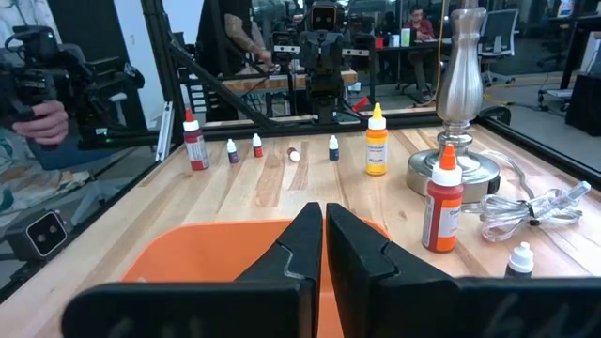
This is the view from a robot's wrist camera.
In this shot, the vertical image direction of the yellow bottle with respect to the white cap located at column 522, row 254 is up.
Vertical direction of the yellow bottle from the orange oblong plastic tray located at column 186, row 256 in the frame: up
versus the yellow bottle, the white cap located at column 522, row 254 in camera depth: closer
The sideways direction that takes the gripper toward the yellow bottle is right.
